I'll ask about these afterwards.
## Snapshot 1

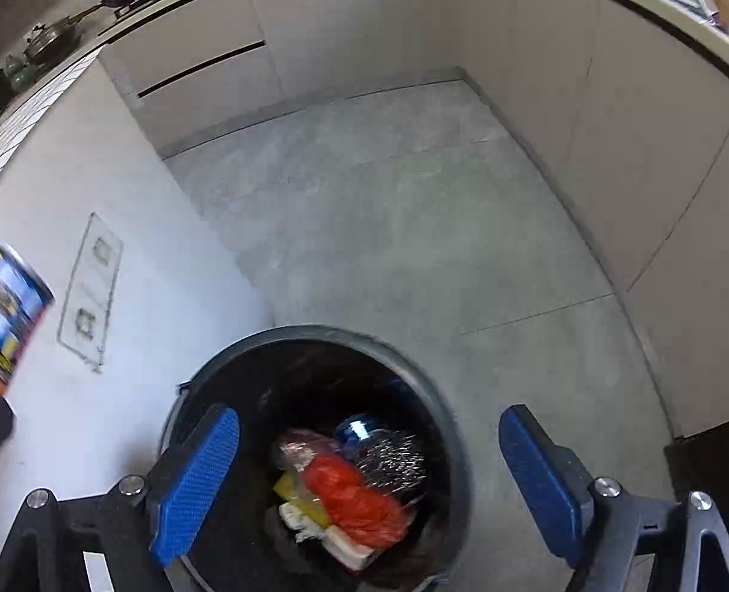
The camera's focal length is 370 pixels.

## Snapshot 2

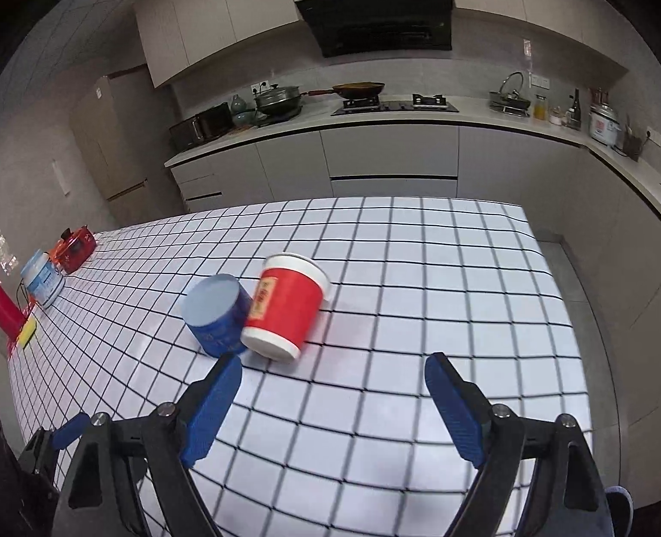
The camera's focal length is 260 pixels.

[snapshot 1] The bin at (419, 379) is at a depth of 24.9 centimeters.
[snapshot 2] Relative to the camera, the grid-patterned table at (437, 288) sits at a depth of 25.5 centimeters.
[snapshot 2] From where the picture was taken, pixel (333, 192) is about 160.9 centimeters away.
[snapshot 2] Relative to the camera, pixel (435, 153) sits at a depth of 126.3 centimeters.
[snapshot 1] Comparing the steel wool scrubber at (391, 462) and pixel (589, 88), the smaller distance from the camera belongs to the steel wool scrubber at (391, 462).
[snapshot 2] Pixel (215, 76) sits 158.8 centimeters from the camera.
